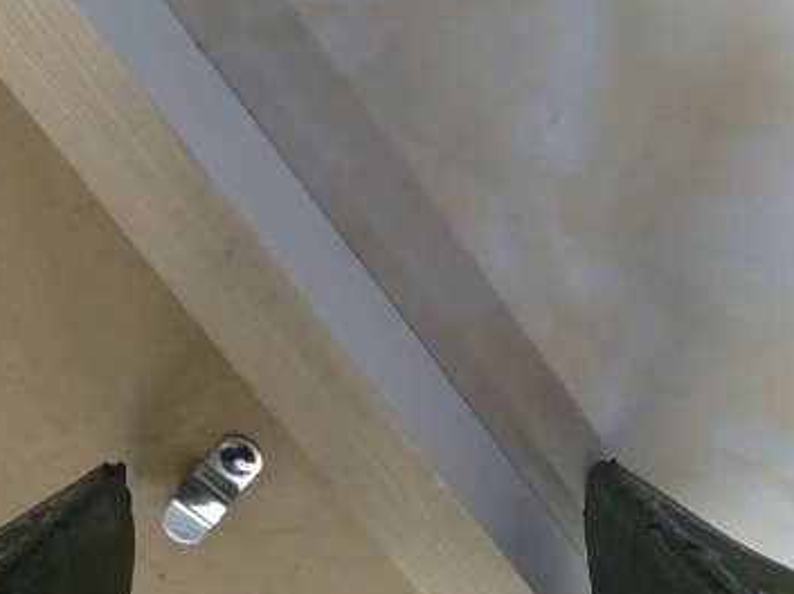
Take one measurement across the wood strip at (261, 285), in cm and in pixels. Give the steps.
Actual size ≈ 2.3 cm
Endpoints: (207, 330), (331, 230)
Apparent size = √((331 - 207)² + (330 - 230)²) = 159 px
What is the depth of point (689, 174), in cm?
12.6
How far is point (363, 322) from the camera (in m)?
0.13
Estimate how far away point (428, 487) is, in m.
0.13
